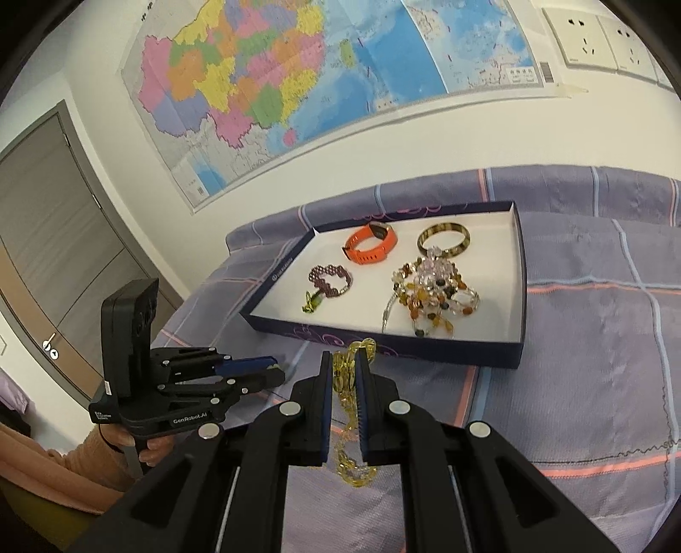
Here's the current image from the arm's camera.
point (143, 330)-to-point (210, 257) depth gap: 74 cm
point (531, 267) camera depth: 20 cm
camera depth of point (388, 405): 8 cm
